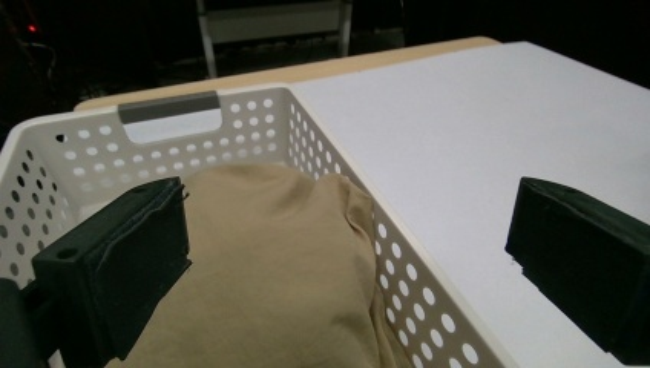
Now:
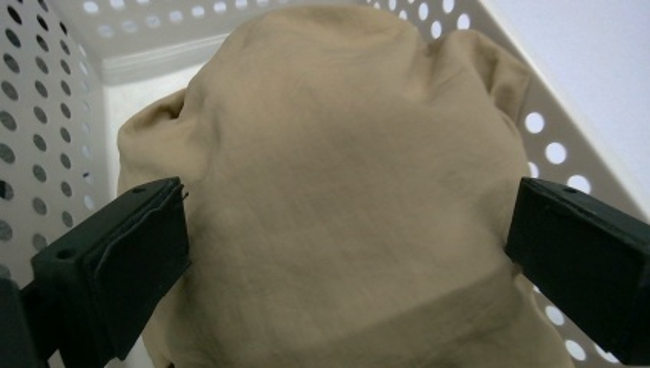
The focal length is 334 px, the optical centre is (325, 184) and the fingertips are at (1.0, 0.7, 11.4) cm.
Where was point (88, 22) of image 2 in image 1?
[74, 181]
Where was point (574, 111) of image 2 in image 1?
[398, 221]
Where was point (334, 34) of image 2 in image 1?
[242, 181]
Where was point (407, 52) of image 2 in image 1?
[281, 190]
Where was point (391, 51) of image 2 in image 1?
[274, 190]
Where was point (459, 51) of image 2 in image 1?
[321, 187]
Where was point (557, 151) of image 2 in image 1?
[396, 248]
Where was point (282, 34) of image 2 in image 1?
[206, 182]
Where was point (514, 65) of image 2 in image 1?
[359, 193]
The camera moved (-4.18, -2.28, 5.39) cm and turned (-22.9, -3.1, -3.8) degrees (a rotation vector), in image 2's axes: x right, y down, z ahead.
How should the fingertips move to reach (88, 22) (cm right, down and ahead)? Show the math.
Match in image 1: (74, 181)
Lens distortion: small
With the camera's turn undone = (74, 181) rotated by (22.9, 3.1, 3.8) degrees = (84, 25)
Parallax in x = 84 - 88 = -4 px, too small to triangulate
Depth by eye: about 20.2 cm
Right of the camera: about -14.5 cm
Down from the camera: about -9.9 cm
Offset = (right, down, depth) - fingertips = (-14.5, -9.9, 20.2) - (1.0, 0.7, 11.4) = (-15.5, -10.6, 8.8) cm
Between the fingers? no
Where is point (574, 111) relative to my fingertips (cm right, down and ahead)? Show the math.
Match in image 1: (398, 221)
Lens distortion: small
With the camera's turn undone = (398, 221) rotated by (22.9, 3.1, 3.8) degrees = (422, 90)
Parallax in x = 422 - 574 = -152 px
Pixels from centre = 422 - 325 = 97 px
Depth = (focal length * move right - pixels from centre * move ahead) / parallax = (334 * (-4.18) - 97 * 5.39) / (-152) = (-1396.12 - 522.83) / (-152) = -1918.95 / (-152) = 12.6 cm
Right of the camera = (x - centre x) * depth / focal length = (574 - 325) * 12.6 / 334 = 9.4 cm
Down from the camera = (y - centre y) * depth / focal length = (111 - 184) * 12.6 / 334 = -2.8 cm
Offset = (right, down, depth) - fingertips = (9.4, -2.8, 12.6) - (1.0, 0.7, 11.4) = (8.4, -3.5, 1.2) cm
Between the fingers? no
